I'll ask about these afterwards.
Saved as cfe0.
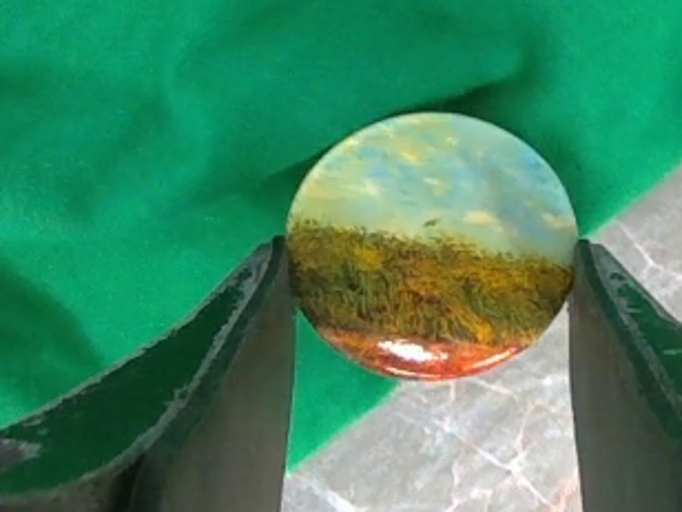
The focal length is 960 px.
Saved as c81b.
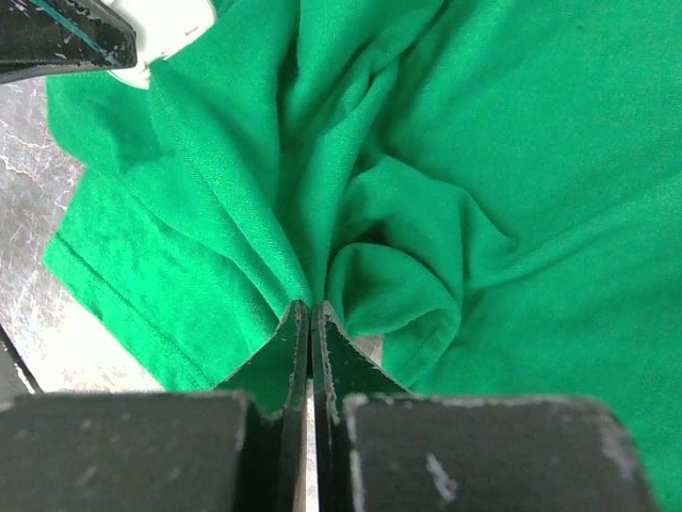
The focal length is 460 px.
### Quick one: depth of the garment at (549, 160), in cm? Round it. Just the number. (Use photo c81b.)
17

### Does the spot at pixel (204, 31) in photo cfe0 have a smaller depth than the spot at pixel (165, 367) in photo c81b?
yes

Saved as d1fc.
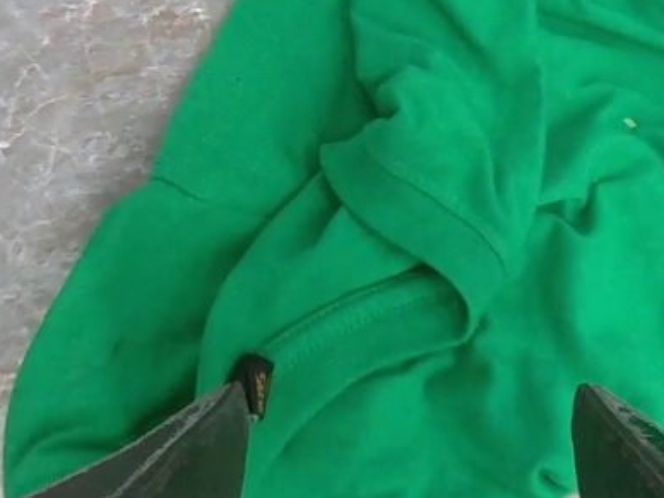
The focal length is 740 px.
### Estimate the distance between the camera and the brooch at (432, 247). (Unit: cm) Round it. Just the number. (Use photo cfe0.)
14

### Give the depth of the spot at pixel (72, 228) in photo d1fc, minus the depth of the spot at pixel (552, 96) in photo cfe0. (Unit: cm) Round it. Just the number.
8

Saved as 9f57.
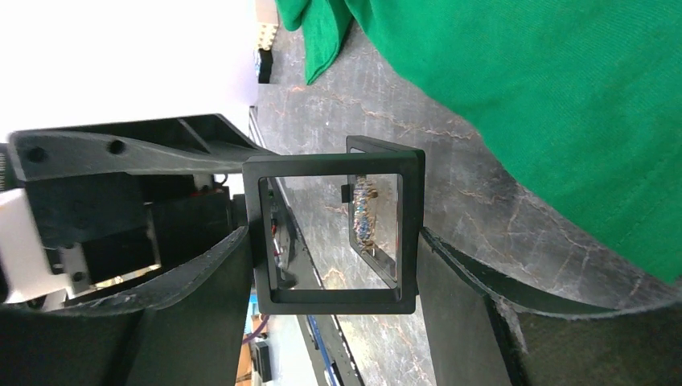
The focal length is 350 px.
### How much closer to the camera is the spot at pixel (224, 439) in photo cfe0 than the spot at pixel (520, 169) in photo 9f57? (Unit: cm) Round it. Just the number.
3

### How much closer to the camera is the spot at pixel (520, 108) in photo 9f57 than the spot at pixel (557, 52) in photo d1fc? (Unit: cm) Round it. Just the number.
12

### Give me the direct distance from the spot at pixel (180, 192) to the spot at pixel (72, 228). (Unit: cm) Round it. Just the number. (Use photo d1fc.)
3

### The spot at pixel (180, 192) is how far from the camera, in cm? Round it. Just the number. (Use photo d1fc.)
22

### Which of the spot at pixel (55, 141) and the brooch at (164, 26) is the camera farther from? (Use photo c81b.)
spot at pixel (55, 141)

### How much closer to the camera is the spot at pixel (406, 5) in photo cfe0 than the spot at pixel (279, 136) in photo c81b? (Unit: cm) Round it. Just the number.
3

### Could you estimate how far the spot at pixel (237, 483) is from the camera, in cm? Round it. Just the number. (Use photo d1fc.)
14

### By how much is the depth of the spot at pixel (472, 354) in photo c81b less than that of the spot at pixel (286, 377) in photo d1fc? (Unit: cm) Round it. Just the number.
4

